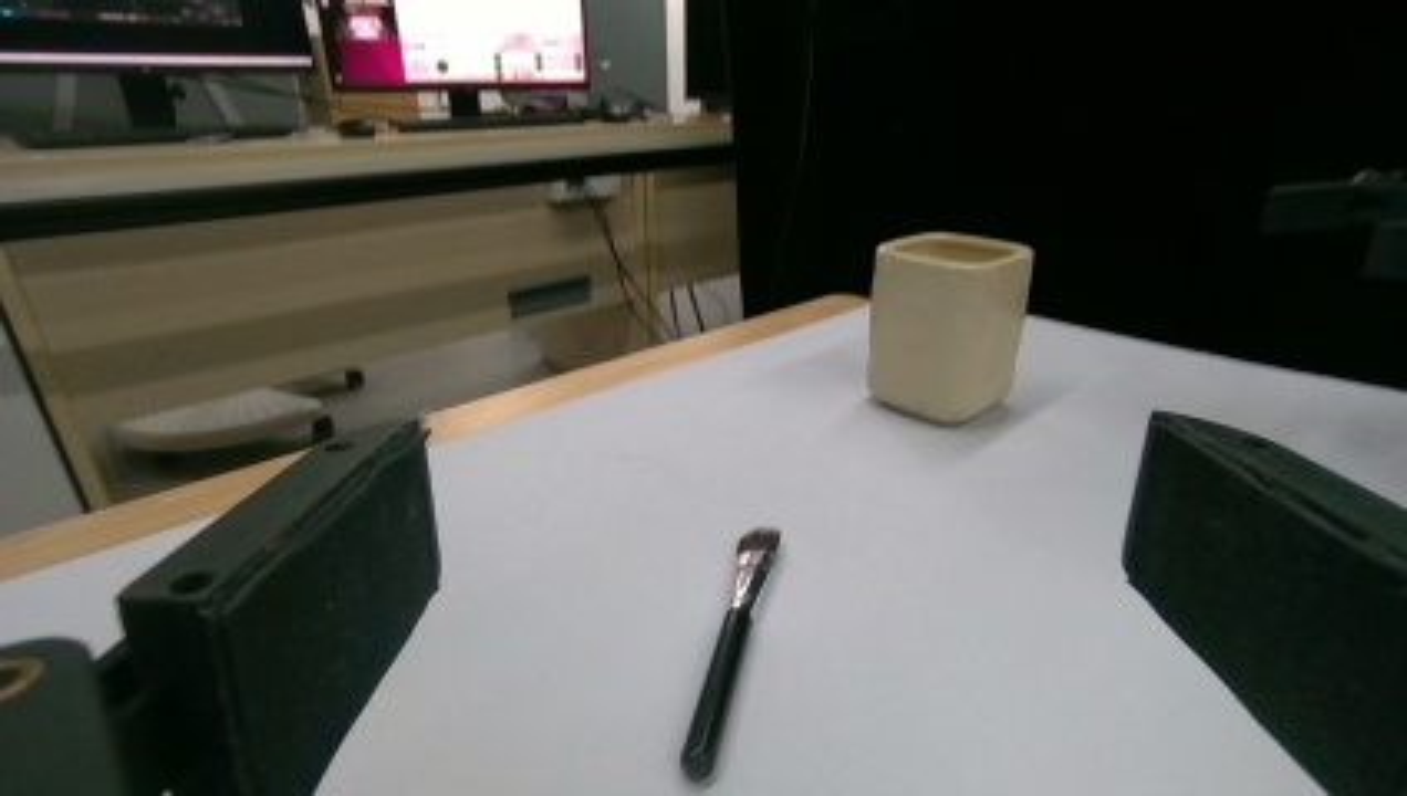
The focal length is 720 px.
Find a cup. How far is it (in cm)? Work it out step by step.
Location: (950, 290)
Opposite edges: (871, 317), (1019, 338)
Apparent size = √((1019 - 871)² + (338 - 317)²) = 149 px
Physical size ≈ 9.5 cm
Depth = focal length × physical size / apparent size = 720 × 9.5 / 149 = 45.9 cm
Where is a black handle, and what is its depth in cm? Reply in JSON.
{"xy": [711, 714], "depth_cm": 24.7}
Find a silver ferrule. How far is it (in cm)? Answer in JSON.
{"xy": [754, 562], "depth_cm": 32.8}
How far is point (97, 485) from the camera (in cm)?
119.8
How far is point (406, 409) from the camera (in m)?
1.978
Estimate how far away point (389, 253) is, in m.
1.409
